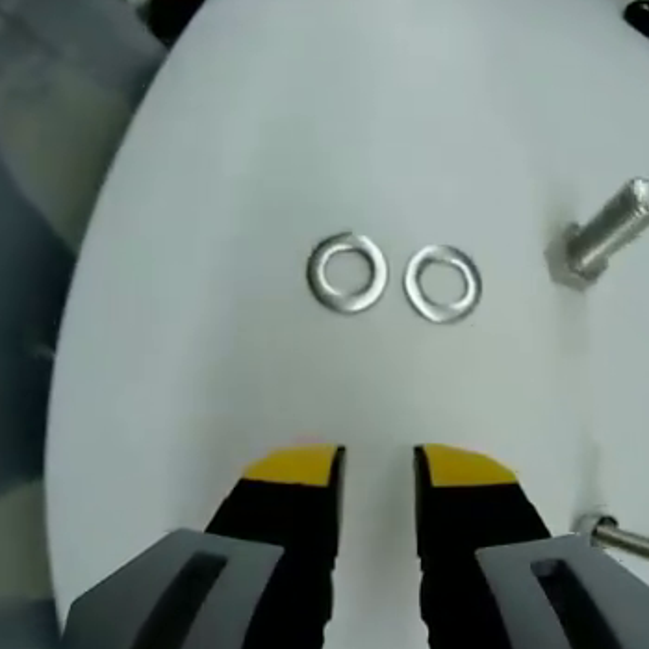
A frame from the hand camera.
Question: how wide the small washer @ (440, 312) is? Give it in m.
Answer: 0.035 meters

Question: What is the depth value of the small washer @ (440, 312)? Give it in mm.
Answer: 167 millimeters

